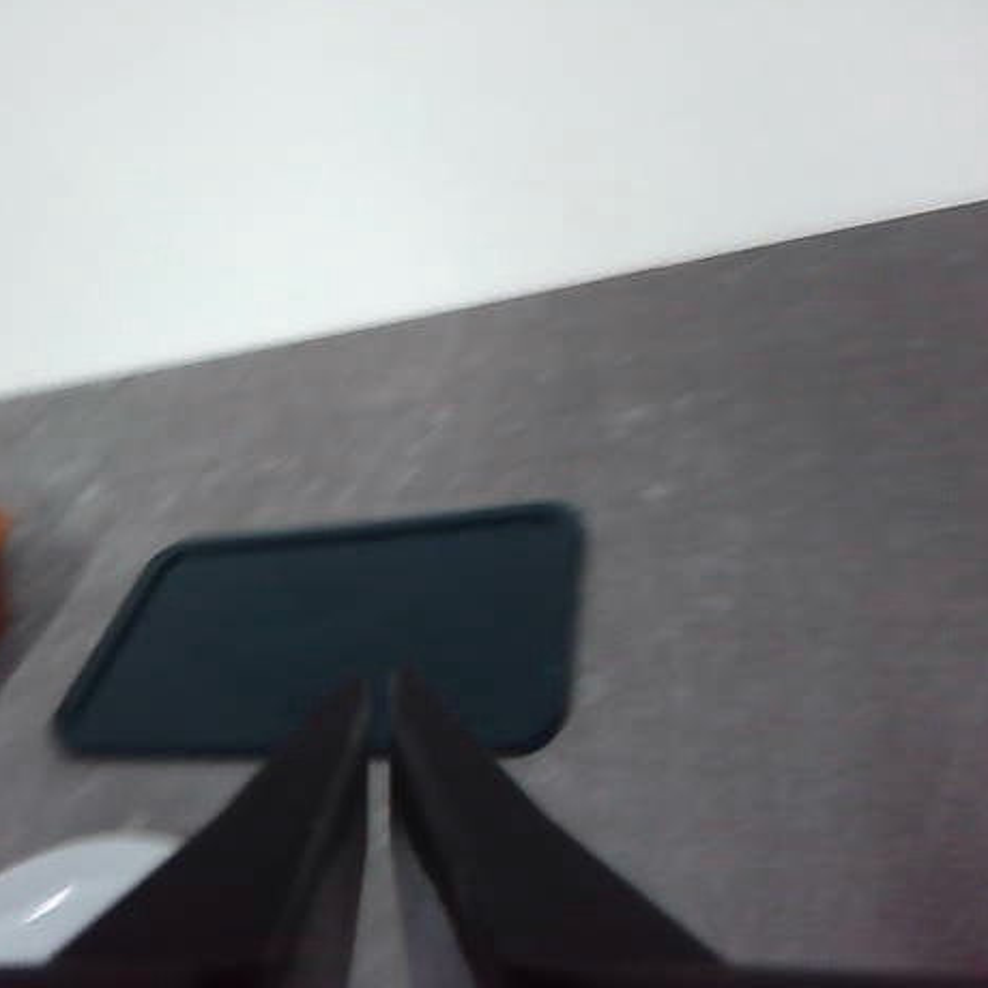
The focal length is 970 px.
If the gripper were to line up with the black tray near column 336, row 623, would it shift left or right?
left
what's the forward distance to the black tray near column 336, row 623 from the fingertips along the approach axis
(Unit: cm)
33.3 centimeters
